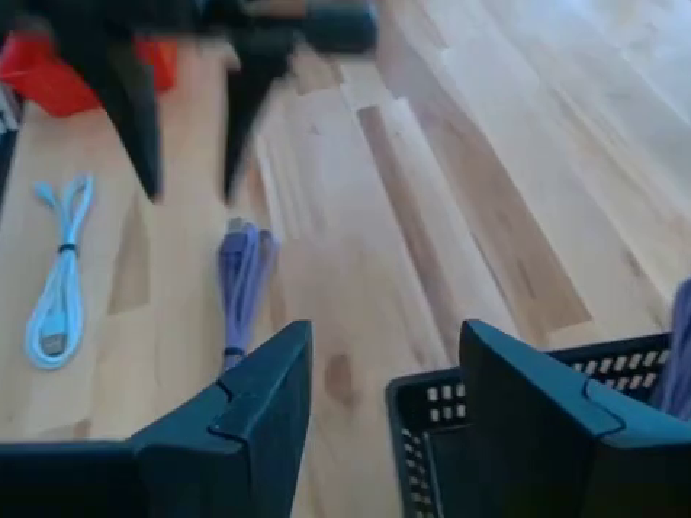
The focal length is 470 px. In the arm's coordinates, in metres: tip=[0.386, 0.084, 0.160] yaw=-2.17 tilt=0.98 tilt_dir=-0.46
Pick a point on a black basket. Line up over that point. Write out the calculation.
Black basket: pixel (449, 457)
Spot straight below the gripper: (433, 472)
Error right in the image ≈ 0.009 m
Error up in the image ≈ 0.007 m
Image right, in the arm's axes = (cos(yaw), sin(yaw)) = (cos(-2.17), sin(-2.17)) = (-0.564, -0.826)
Image up, in the arm's axes = (-sin(yaw), cos(yaw)) = (0.826, -0.564)
Move = error right * image right + error up * image up = 0.009 * (-0.564, -0.826) + 0.007 * (0.826, -0.564) = (0.001, -0.011) m
New position = tip + move = (0.386, 0.084) + (0.001, -0.011) = (0.387, 0.073) m
Length of the move = sqrt(0.001^2 + (-0.011)^2) = 0.011 m
Lined up already (within 0.02 m)? 0.011 < 0.02, so yes
